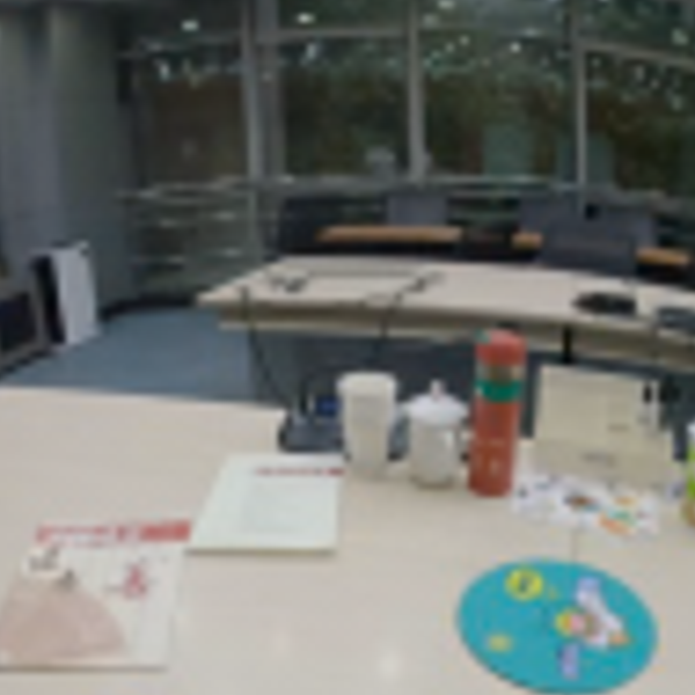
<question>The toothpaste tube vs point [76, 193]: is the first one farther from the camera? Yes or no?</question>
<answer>can't see any toothpaste tube</answer>
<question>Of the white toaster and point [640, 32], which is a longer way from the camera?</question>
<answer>not visible</answer>
<question>Please compare the blue round mat and point [208, 142] and say which is nearer to the camera.</question>
<answer>the blue round mat</answer>
